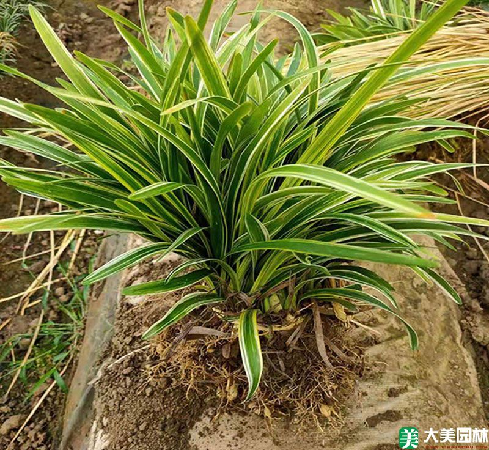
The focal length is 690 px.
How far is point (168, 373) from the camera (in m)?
0.605
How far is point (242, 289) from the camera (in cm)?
54.1
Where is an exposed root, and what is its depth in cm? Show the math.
Position in the image: (280, 374)
Edges: (148, 365), (356, 379)
Apparent size = √((356 - 148)² + (379 - 365)²) = 208 px
Actual size ≈ 17.0 cm
Depth = focal length · actual size / apparent size = 690 · 17.0 / 208 = 56.4 cm
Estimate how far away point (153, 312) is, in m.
0.632
